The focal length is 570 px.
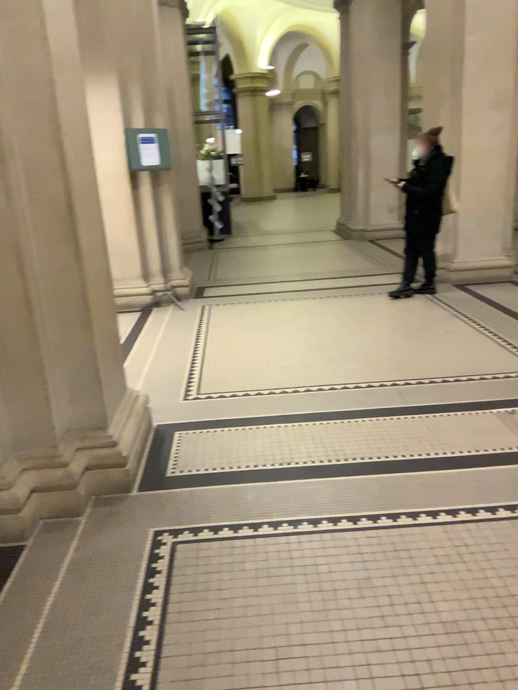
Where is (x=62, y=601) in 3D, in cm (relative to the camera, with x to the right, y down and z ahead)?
(-67, 91, 196)

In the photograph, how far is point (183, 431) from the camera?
319cm

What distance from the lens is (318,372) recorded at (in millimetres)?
3945

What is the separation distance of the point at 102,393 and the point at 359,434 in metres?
1.35

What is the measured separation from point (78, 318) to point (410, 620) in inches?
70.9

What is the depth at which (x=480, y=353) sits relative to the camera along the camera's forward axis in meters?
4.09

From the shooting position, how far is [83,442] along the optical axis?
2.58 meters

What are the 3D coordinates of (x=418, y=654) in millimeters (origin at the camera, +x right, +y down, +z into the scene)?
(470, 932, 1670)

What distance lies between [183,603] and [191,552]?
0.85ft

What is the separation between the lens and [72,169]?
2.36 m

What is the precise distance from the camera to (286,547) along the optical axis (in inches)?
85.0

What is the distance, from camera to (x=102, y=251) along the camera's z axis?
2623mm

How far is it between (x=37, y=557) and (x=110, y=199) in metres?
1.78

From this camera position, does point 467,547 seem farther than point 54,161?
No

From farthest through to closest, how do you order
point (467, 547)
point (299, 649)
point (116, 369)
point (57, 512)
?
point (116, 369), point (57, 512), point (467, 547), point (299, 649)

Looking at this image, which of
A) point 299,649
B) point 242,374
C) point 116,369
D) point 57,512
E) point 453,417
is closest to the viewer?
point 299,649

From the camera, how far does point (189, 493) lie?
2.57 metres

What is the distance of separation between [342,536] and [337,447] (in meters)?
0.75

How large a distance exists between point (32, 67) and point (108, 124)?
0.66 m

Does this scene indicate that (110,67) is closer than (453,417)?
Yes

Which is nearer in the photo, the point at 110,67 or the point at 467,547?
the point at 467,547

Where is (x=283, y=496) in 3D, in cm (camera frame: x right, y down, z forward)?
(11, 70, 250)

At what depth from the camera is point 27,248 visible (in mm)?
2285
